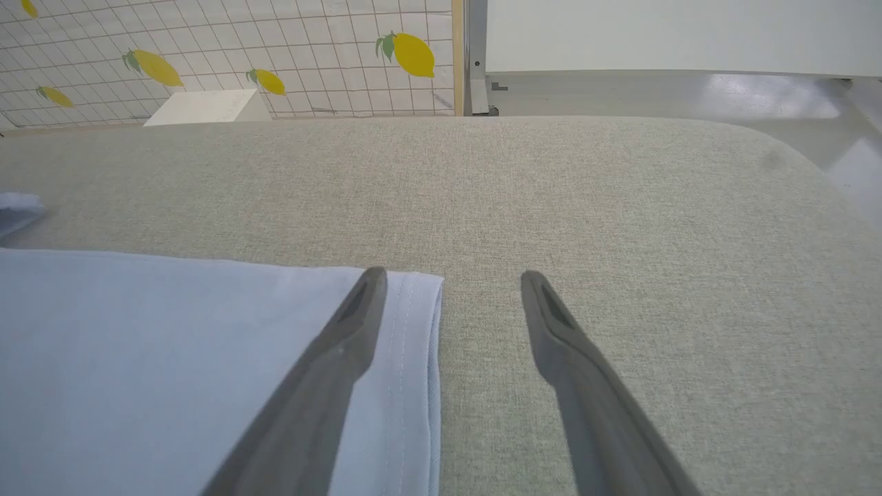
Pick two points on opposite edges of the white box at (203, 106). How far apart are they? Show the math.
True span ≈ 24.0 cm
Endpoints: (158, 109), (264, 104)
Span in pixels = √((264 - 158)² + (109 - 104)²) = 106 px
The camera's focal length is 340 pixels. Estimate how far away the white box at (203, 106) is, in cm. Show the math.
Depth = focal length · true span / span in pixels = 340 · 24.0 / 106 = 77.0 cm
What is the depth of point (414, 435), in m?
0.144
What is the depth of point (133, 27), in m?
0.681
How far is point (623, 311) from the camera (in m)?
0.176
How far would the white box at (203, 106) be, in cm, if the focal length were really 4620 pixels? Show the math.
Depth = focal length · true span / span in pixels = 4620 · 24.0 / 106 = 1046.0 cm
